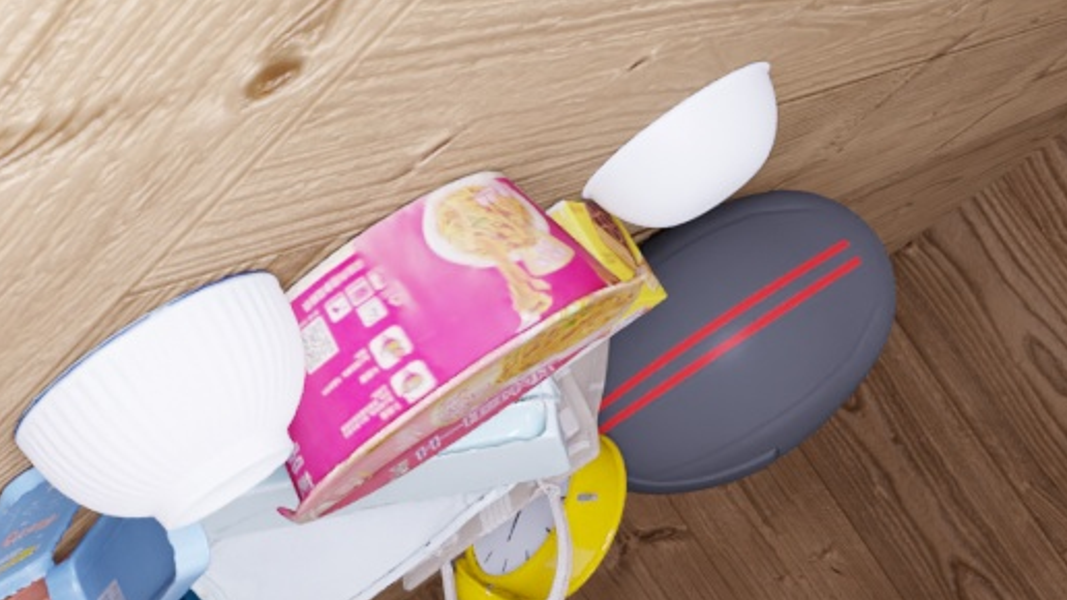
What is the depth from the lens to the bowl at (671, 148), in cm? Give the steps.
Opposite edges: (582, 196), (771, 70)
Physical span across the line of sight ≈ 11.4 cm
Span in the image = sqrt((771 - 582)^2 + (196 - 70)^2) = 227 px
Focal length ≈ 1900 px
Depth = focal length * physical span / span in the image = 1900 * 11.4 / 227 = 95.4 cm
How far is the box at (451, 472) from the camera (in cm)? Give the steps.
Opposite edges: (202, 523), (558, 435)
Physical span across the line of sight ≈ 18.2 cm
Span in the image = sqrt((558 - 202)^2 + (523 - 435)^2) = 367 px
Depth = focal length * physical span / span in the image = 1900 * 18.2 / 367 = 94.2 cm
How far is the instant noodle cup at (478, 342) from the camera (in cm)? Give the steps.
Opposite edges: (293, 515), (648, 267)
Physical span across the line of sight ≈ 18.6 cm
Span in the image = sqrt((648 - 293)^2 + (515 - 267)^2) = 433 px
Depth = focal length * physical span / span in the image = 1900 * 18.6 / 433 = 81.6 cm
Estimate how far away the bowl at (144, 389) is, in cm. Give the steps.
Opposite edges: (32, 465), (288, 300)
Physical span across the line of sight ≈ 11.7 cm
Span in the image = sqrt((288 - 32)^2 + (465 - 300)^2) = 305 px
Depth = focal length * physical span / span in the image = 1900 * 11.7 / 305 = 72.9 cm
